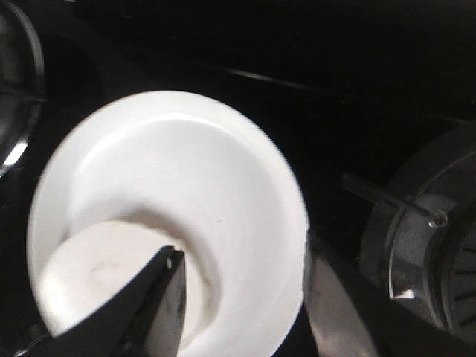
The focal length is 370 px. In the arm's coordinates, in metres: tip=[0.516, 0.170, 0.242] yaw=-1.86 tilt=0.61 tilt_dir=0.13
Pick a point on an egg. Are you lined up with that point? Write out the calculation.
Egg: at (97, 260)
Going straight down, the gripper lands at: (292, 256)
Offset right in the picture ≈ -0.132 m
Offset up in the picture ≈ -0.001 m
Picture right, in the arm's axes = (cos(yaw), sin(yaw)) = (cos(-1.86), sin(-1.86)) = (-0.285, -0.958)
Picture up, in the arm's axes = (-sin(yaw), cos(yaw)) = (0.958, -0.285)
Move = offset right * picture right + offset up * picture up = -0.132 * (-0.285, -0.958) + (-0.001) * (0.958, -0.285) = (0.037, 0.127) m
Goal = tip + move = (0.516, 0.170) + (0.037, 0.127) = (0.553, 0.297) m
Length of the move = sqrt(0.037^2 + 0.127^2) = 0.132 m
Lined up (within 0.02 m)? 0.132 >= 0.02, so no
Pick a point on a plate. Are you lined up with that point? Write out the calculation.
Plate: at (224, 171)
Going straight down, the gripper lands at: (292, 256)
Offset right in the picture ≈ -0.040 m
Offset up in the picture ≈ 0.053 m
Picture right, in the arm's axes = (cos(yaw), sin(yaw)) = (cos(-1.86), sin(-1.86)) = (-0.285, -0.958)
Picture up, in the arm's axes = (-sin(yaw), cos(yaw)) = (0.958, -0.285)
Move = offset right * picture right + offset up * picture up = -0.040 * (-0.285, -0.958) + 0.053 * (0.958, -0.285) = (0.062, 0.023) m
Goal = tip + move = (0.516, 0.170) + (0.062, 0.023) = (0.578, 0.193) m
Length of the move = sqrt(0.062^2 + 0.023^2) = 0.066 m
Lined up (within 0.02 m)? 0.066 >= 0.02, so no
